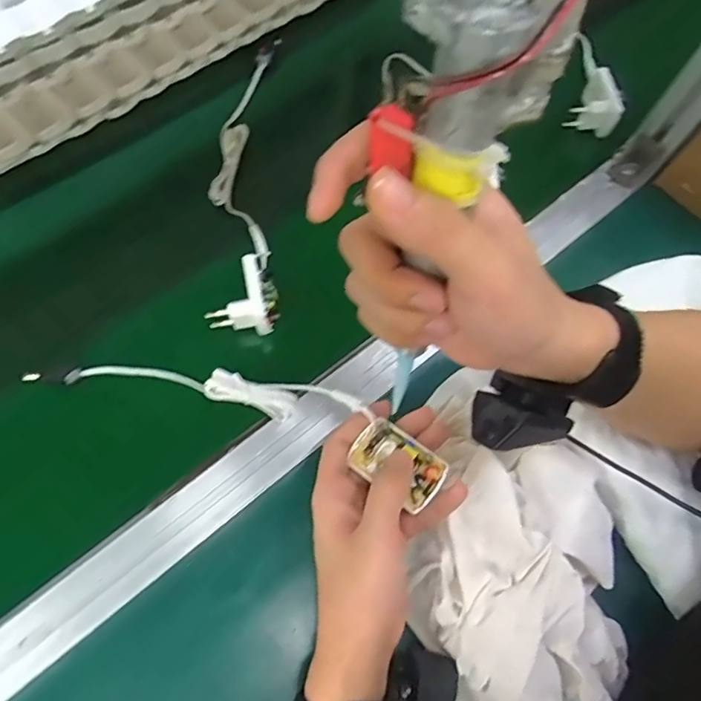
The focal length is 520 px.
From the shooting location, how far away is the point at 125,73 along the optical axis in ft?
1.568

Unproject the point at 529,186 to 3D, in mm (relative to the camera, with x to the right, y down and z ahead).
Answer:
(207, -189, 594)

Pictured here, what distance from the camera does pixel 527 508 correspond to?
1.089 feet

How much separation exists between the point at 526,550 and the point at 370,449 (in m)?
0.110

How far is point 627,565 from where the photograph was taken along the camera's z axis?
0.368 metres

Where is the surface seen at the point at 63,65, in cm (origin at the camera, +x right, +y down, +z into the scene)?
(-25.1, -24.9, 45.2)

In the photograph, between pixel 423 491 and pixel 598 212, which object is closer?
pixel 423 491

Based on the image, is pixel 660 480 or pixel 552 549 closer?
pixel 552 549

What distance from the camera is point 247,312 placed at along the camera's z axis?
40.4cm

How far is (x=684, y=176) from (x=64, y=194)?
58.6cm

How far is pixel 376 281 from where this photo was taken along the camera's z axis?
0.700 ft

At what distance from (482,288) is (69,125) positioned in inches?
17.89

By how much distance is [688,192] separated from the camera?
49.1 centimetres

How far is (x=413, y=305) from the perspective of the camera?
21.2 cm

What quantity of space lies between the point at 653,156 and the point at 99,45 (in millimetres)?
517

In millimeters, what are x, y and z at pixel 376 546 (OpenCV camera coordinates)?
(14, 106, 279)

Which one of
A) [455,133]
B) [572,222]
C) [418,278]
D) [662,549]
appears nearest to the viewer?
[455,133]

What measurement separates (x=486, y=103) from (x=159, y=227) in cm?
40.5

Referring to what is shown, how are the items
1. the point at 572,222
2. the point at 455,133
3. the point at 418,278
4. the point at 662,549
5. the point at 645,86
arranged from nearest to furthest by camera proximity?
the point at 455,133
the point at 418,278
the point at 662,549
the point at 572,222
the point at 645,86

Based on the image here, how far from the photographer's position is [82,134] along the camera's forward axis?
1.614 feet

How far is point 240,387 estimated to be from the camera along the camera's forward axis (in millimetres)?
391

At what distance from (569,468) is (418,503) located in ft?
0.370
